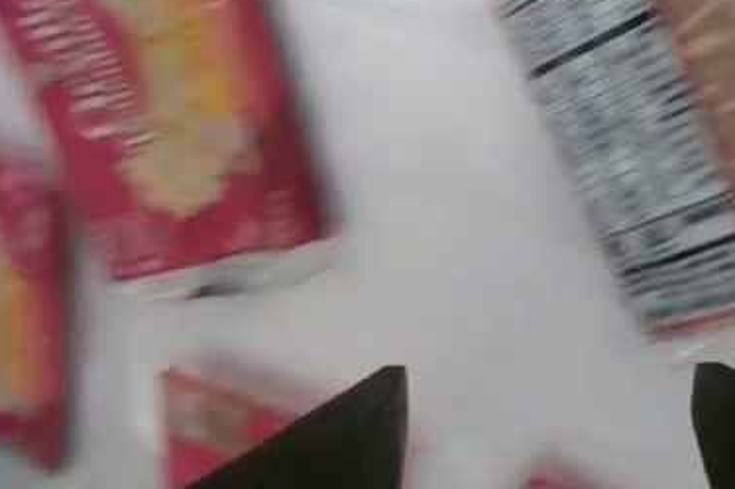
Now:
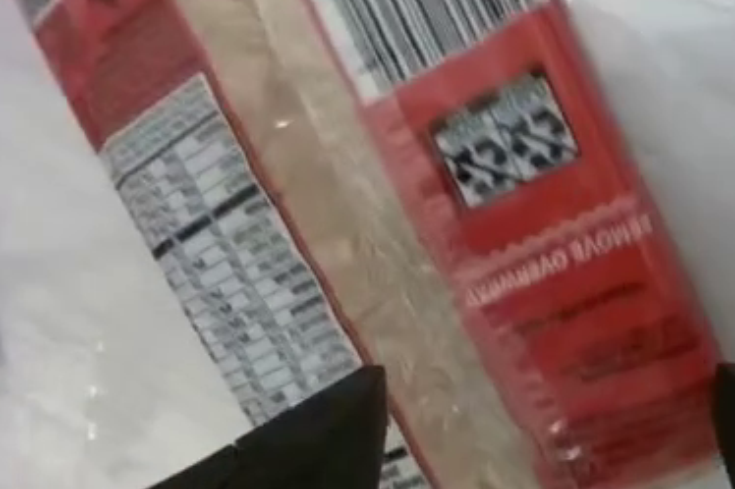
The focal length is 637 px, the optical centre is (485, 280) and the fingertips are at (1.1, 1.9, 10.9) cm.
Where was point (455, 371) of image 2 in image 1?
out of view
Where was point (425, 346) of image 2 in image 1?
out of view
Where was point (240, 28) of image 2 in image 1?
out of view
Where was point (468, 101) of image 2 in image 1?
out of view
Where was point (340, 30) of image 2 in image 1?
out of view
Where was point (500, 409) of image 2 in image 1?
out of view
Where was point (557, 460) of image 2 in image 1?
out of view
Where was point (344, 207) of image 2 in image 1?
[733, 28]
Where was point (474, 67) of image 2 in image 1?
out of view
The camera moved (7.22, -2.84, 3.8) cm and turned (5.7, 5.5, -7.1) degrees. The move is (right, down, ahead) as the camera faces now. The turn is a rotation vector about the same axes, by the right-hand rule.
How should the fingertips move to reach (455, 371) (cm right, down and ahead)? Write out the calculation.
Match in image 1: out of view, so can't triangulate
Depth ≈ 12.4 cm
Right of the camera = (x - centre x) * depth / focal length = (455 - 485) * 12.4 / 637 = -0.6 cm
Down from the camera = (y - centre y) * depth / focal length = (371 - 280) * 12.4 / 637 = 1.8 cm
Offset = (right, down, depth) - fingertips = (-0.6, 1.8, 12.4) - (1.1, 1.9, 10.9) = (-1.7, -0.1, 1.5) cm
Is that point where the fingertips would close? maybe
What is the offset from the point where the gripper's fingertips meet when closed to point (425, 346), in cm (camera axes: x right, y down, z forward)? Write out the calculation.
Match in image 1: out of view, so can't triangulate
Depth ≈ 12.5 cm
Right of the camera = (x - centre x) * depth / focal length = (425 - 485) * 12.5 / 637 = -1.2 cm
Down from the camera = (y - centre y) * depth / focal length = (346 - 280) * 12.5 / 637 = 1.3 cm
Offset = (right, down, depth) - fingertips = (-1.2, 1.3, 12.5) - (1.1, 1.9, 10.9) = (-2.3, -0.6, 1.6) cm
Is that point where the fingertips would close? no
